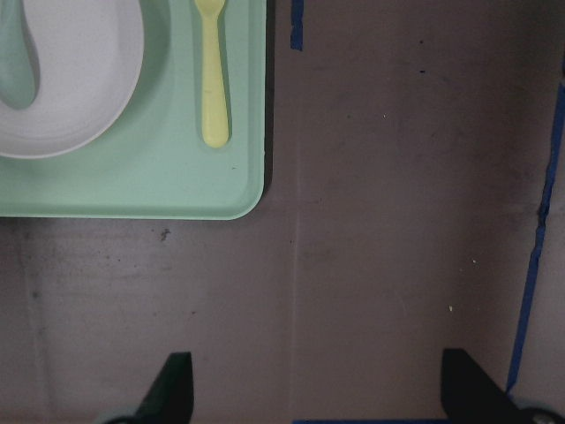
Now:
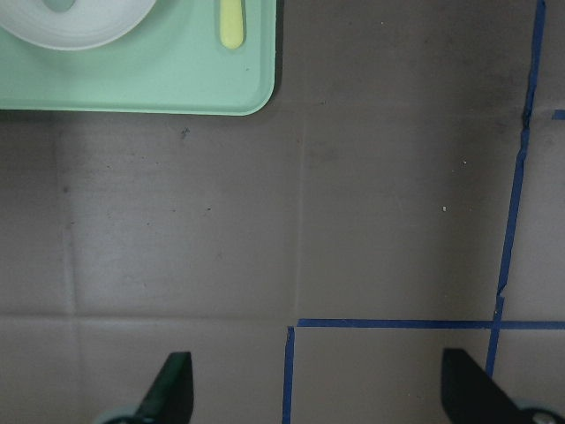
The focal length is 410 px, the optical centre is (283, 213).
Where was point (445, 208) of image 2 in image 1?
[451, 308]
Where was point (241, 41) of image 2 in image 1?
[226, 139]
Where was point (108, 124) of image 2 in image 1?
[79, 226]
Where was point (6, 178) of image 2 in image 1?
out of view
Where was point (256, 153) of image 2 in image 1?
[244, 254]
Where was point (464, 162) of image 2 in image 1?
[473, 261]
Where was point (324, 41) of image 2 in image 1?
[319, 136]
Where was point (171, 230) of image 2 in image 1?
[153, 335]
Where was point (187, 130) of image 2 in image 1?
[168, 231]
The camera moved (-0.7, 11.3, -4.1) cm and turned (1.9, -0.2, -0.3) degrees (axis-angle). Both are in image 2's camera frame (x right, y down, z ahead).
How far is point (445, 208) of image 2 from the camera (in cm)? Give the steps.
Same point in image 1: (451, 308)
Lens distortion: small
With the camera's turn undone = (451, 308) rotated by (-1.9, 0.2, 0.3) degrees = (454, 323)
Shift in y = 323 - 208 = 115 px
Pixels from centre = 323 - 213 = 110 px
Depth = (focal length * move down - pixels from centre * move ahead) / shift = (410 * 11.3 - 110 * (-4.1)) / 115 = (4633 - (-451)) / 115 = 5084 / 115 = 44.2 cm
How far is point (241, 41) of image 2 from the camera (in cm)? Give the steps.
Same point in image 1: (226, 139)
Lens distortion: small
With the camera's turn undone = (226, 139) rotated by (-1.9, 0.2, 0.3) degrees = (228, 153)
Shift in y = 153 - 41 = 112 px
Pixels from centre = 153 - 213 = -60 px
Depth = (focal length * move down - pixels from centre * move ahead) / shift = (410 * 11.3 - (-60) * (-4.1)) / 112 = (4633 - 246) / 112 = 4387 / 112 = 39.2 cm
